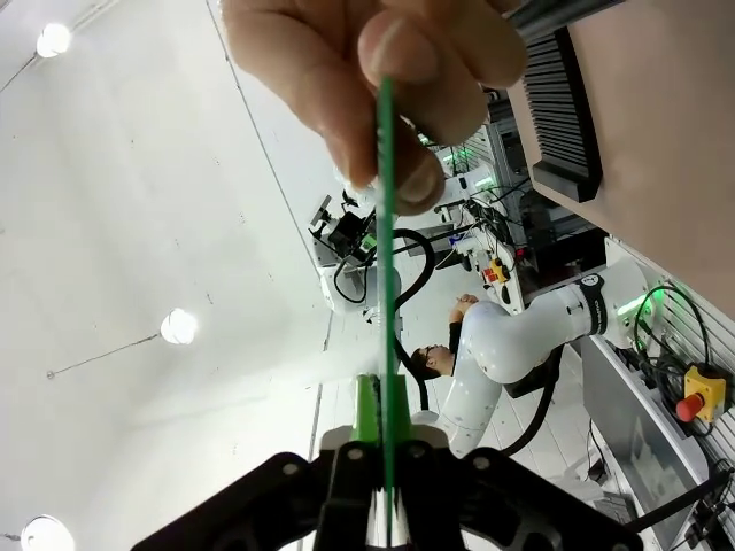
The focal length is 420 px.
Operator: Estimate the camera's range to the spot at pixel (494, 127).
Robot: 162 cm
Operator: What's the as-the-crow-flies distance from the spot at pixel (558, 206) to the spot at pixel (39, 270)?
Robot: 530 cm
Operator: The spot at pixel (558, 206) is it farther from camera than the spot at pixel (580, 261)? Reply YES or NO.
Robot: NO
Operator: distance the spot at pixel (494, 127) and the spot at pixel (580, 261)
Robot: 133 cm
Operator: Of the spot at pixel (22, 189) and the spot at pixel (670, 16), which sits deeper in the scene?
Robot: the spot at pixel (22, 189)
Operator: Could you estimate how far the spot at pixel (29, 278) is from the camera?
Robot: 364 cm
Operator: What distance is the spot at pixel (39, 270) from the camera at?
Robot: 382 cm
